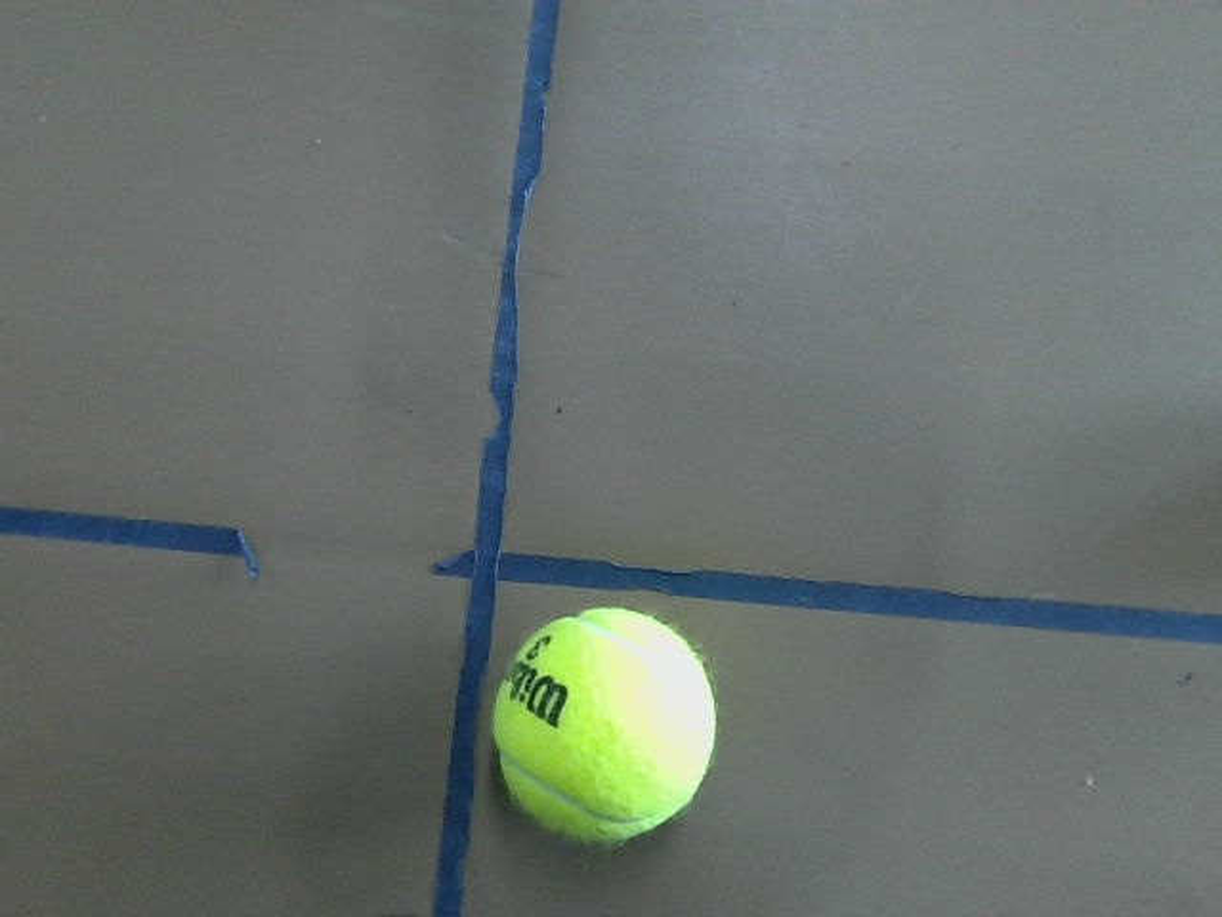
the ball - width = 7 cm
